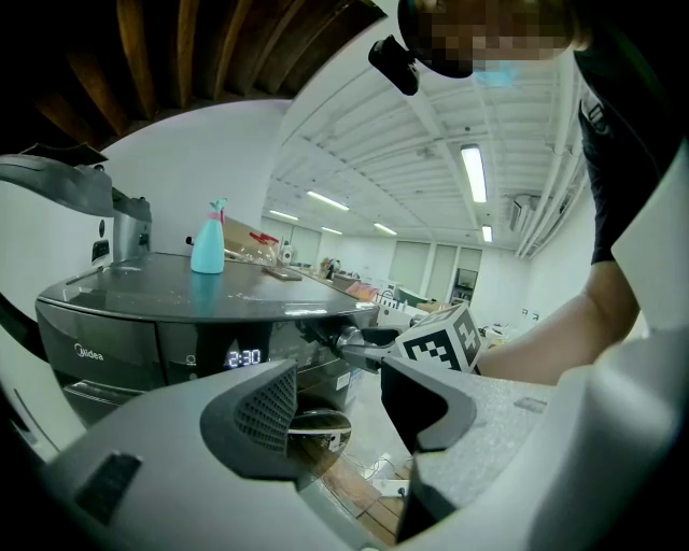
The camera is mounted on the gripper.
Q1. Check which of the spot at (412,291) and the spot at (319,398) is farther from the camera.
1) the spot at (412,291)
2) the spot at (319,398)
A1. 1

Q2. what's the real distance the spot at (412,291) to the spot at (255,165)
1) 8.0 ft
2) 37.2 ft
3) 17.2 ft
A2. 3

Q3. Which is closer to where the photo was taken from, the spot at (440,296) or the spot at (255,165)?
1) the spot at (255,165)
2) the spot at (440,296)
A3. 1

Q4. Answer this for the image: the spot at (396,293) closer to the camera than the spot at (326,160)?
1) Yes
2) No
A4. 2

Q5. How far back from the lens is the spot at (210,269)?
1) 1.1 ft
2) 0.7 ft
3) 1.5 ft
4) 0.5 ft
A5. 1

